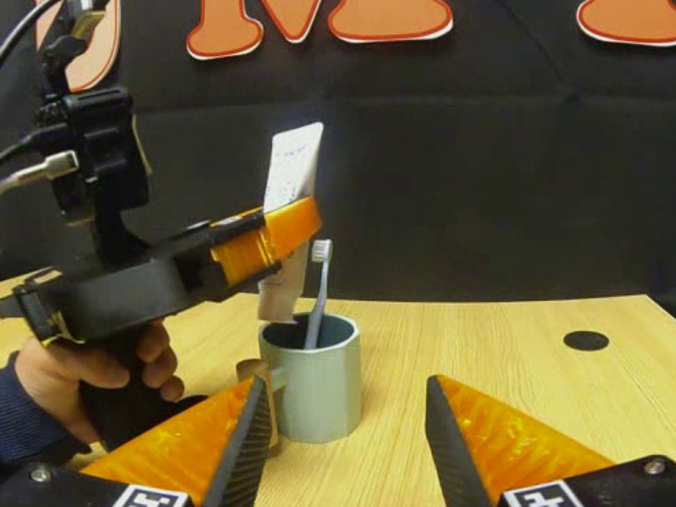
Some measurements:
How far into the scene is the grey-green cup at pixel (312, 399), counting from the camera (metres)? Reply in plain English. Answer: From the viewpoint of this photo, the grey-green cup at pixel (312, 399) is 0.289 m away.
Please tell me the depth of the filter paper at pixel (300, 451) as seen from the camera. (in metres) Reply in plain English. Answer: The camera can't see the filter paper from here.
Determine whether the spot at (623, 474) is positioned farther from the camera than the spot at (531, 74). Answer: Nope.
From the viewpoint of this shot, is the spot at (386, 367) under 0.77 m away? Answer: Yep.
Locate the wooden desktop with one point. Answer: (625, 417)
